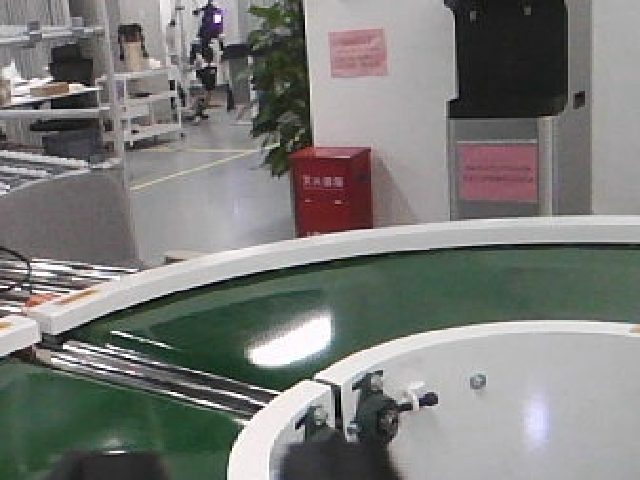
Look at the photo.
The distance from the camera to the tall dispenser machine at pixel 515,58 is 3.249 m.
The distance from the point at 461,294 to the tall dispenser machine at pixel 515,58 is 2.009 m.
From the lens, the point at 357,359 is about 1.098 m away.
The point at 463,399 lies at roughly 1.151 m from the camera.
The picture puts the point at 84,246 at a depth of 2.252 m.
